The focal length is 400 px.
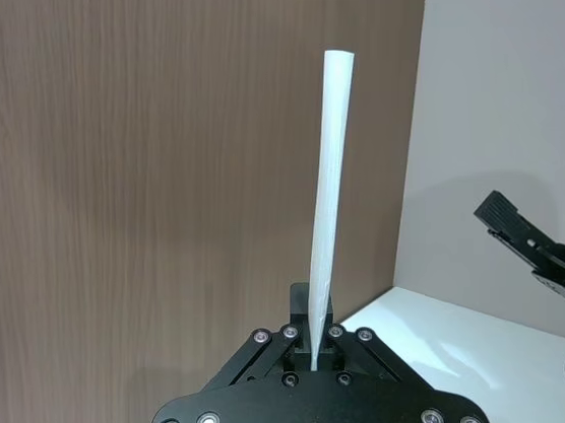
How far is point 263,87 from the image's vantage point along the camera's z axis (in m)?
0.42

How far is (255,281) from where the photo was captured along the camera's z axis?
47.1 centimetres

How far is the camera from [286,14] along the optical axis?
0.43 metres

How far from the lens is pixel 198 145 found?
0.37 meters

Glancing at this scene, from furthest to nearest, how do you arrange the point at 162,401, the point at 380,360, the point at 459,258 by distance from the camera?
the point at 459,258 → the point at 162,401 → the point at 380,360

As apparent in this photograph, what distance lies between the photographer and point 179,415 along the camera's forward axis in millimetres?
110

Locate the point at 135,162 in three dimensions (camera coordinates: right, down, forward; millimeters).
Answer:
(-117, -39, 322)

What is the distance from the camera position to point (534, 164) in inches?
25.81

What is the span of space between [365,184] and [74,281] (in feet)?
1.51

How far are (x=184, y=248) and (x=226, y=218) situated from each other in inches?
2.18

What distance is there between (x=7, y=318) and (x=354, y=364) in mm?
246

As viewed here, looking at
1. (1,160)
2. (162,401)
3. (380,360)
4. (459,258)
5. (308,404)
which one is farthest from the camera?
(459,258)

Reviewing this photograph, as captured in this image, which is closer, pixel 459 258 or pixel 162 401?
pixel 162 401

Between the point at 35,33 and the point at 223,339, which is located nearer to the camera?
the point at 35,33

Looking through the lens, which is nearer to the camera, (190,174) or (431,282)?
(190,174)

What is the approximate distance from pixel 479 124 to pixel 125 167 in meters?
0.61

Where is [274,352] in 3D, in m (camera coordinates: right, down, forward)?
(-0.003, 0.053, 0.150)

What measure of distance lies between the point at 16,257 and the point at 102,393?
0.14m

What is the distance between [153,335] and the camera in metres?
0.37

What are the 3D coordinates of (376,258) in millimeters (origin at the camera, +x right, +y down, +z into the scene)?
(176, 87, 744)

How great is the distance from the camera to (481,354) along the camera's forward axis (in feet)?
2.11

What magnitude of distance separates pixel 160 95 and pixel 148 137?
3.5 cm

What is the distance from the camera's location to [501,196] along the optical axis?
0.25m
